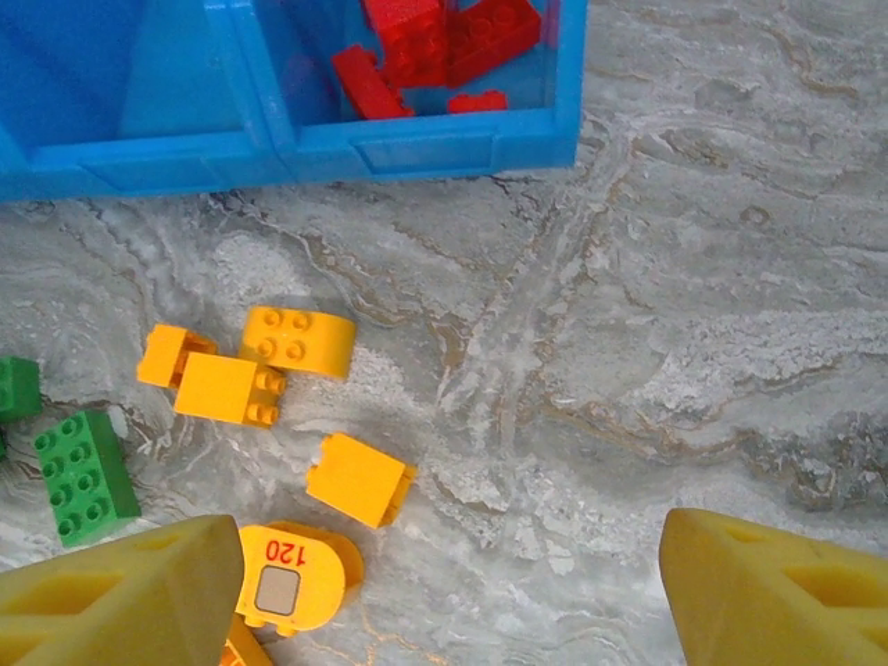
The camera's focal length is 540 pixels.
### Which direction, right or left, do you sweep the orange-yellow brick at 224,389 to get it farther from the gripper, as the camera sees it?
left

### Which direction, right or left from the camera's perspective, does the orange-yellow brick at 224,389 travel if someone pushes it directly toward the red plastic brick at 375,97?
right

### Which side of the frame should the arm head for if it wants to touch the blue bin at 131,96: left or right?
left

